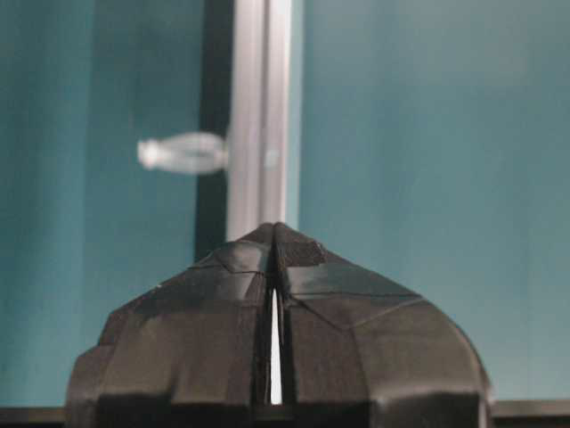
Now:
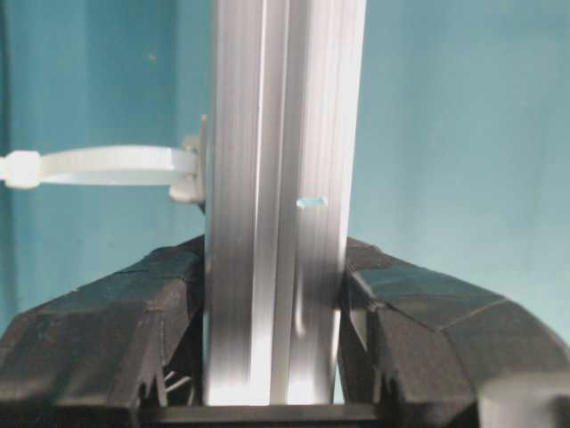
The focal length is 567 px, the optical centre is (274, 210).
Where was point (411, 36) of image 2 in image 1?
[384, 70]
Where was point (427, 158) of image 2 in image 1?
[409, 193]
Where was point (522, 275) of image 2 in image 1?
[524, 323]
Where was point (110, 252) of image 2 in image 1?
[64, 303]
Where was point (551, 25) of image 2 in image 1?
[523, 60]
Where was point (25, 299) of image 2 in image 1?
out of view
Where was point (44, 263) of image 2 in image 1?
out of view
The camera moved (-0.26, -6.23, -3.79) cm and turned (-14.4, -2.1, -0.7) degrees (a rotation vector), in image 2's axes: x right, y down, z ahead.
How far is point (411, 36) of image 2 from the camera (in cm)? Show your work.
In image 1: (384, 70)
Lens distortion: small
With the camera's turn undone = (384, 70) rotated by (14.4, 2.1, 0.7) degrees = (421, -95)
Parallax in y = -95 − 36 = -131 px
Pixels from centre = -95 − 210 = -305 px
Depth = (focal length × move down − pixels from centre × move ahead) / parallax = (567 × (-6.23) − (-305) × (-3.79)) / (-131) = (-3532.41 − 1155.95) / (-131) = -4688.36 / (-131) = 35.8 cm
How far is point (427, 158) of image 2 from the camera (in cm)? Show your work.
In image 1: (409, 193)
Lens distortion: small
With the camera's turn undone = (409, 193) rotated by (14.4, 2.1, 0.7) degrees = (438, 47)
Parallax in y = 47 − 158 = -111 px
Pixels from centre = 47 − 210 = -163 px
Depth = (focal length × move down − pixels from centre × move ahead) / parallax = (567 × (-6.23) − (-163) × (-3.79)) / (-111) = (-3532.41 − 617.77) / (-111) = -4150.18 / (-111) = 37.4 cm
